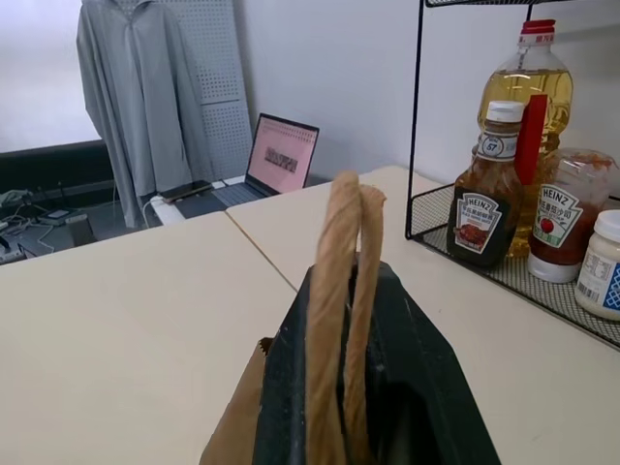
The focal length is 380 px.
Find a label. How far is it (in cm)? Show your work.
Pixel: (558, 213)
Edge pixels: (538, 208), (573, 226)
Apparent size = √((573 - 538)² + (226 - 208)²) = 39 px
Physical size ≈ 3.8 cm
Depth = focal length × physical size / apparent size = 380 × 3.8 / 39 = 37.0 cm
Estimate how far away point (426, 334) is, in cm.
6.8
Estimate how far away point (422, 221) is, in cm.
56.3
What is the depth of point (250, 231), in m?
0.60
